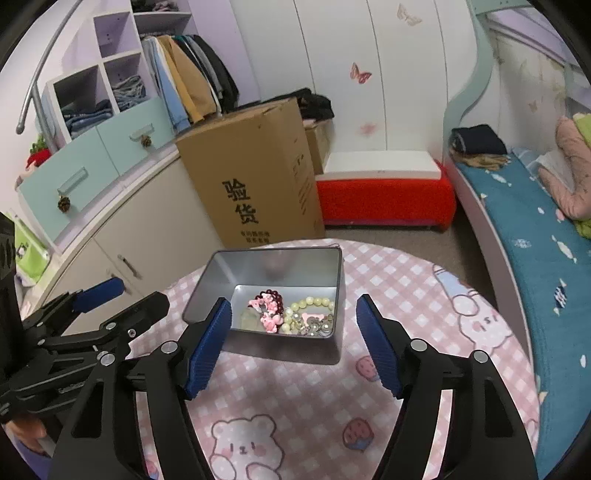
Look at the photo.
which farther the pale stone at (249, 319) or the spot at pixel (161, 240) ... spot at pixel (161, 240)
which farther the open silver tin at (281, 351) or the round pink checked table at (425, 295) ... round pink checked table
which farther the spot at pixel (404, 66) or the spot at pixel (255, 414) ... spot at pixel (404, 66)
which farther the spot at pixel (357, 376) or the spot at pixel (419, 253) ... spot at pixel (419, 253)
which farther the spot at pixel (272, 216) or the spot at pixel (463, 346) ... spot at pixel (272, 216)
